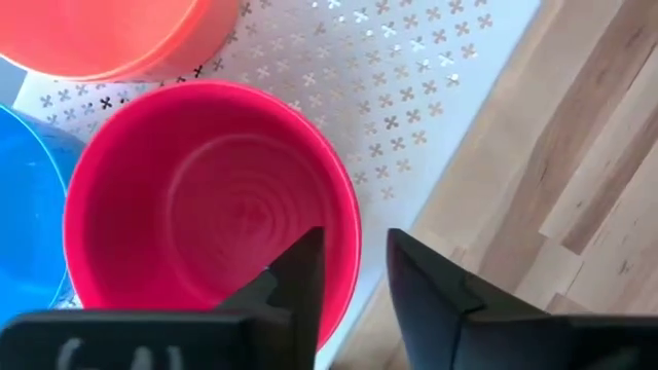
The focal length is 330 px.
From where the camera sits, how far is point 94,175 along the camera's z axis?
0.125m

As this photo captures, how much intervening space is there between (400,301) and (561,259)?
0.965ft

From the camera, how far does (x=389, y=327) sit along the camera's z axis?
1.069ft

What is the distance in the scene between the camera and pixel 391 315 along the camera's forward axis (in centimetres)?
32.5

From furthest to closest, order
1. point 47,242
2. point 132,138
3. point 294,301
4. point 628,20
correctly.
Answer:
1. point 628,20
2. point 47,242
3. point 132,138
4. point 294,301

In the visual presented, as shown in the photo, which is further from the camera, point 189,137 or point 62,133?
point 62,133

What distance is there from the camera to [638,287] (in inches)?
11.81

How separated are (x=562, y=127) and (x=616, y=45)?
0.279 feet

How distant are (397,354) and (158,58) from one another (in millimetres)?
319

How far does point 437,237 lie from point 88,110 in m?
0.289

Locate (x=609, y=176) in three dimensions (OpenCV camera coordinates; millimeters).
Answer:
(254, -11, 300)

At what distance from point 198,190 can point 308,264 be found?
0.106 m

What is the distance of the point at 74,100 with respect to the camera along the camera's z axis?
0.612ft

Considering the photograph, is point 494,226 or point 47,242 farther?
point 494,226

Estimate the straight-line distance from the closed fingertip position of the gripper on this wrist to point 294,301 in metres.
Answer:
0.052

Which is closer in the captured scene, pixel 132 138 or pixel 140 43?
pixel 132 138

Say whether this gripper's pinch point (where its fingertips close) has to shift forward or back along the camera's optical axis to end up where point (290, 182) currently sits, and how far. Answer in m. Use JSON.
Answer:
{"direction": "forward", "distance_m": 0.049}

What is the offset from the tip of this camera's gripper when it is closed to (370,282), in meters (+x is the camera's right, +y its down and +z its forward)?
(0.010, 0.030, 0.065)

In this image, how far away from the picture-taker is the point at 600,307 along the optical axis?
0.304m

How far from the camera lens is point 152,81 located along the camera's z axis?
0.169 m

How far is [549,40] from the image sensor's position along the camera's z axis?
303mm

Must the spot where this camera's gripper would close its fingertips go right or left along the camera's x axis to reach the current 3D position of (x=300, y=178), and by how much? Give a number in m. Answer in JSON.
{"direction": "left", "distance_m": 0.025}

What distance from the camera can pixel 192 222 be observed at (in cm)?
16.3

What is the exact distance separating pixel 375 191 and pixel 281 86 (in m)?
0.075

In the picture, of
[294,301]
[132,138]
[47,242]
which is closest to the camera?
[294,301]

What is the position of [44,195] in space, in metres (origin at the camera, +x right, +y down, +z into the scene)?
(-0.163, 0.005, 0.187)

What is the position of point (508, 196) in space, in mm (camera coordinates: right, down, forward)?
(166, 8, 311)
